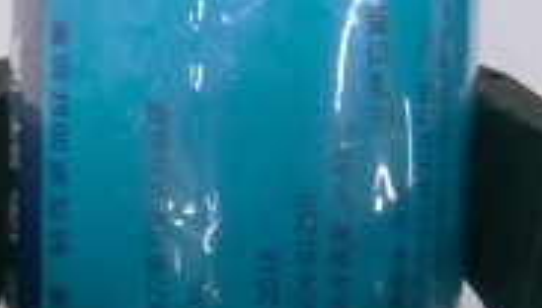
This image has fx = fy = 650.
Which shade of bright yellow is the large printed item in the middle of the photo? The large printed item is not yellow; it is blue.
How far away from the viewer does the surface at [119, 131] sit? I'd say 7.0 centimetres.
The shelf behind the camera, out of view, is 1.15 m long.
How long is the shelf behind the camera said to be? 1.15 m
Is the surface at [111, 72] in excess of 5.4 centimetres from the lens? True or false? true
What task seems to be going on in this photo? Gripping a shiny blue package
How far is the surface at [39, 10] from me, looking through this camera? 7.3 centimetres.
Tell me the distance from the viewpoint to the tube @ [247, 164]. Around 7.1 centimetres.
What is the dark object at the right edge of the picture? A black gripper finger
